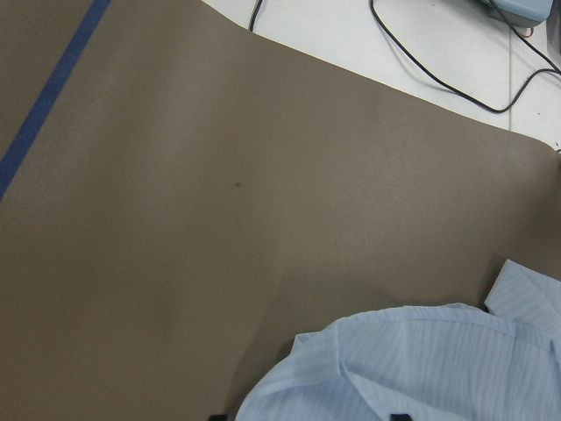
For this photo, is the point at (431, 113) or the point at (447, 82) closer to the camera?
the point at (431, 113)
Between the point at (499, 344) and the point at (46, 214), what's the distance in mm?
approximately 282 mm
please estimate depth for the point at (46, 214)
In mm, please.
approximately 218 mm
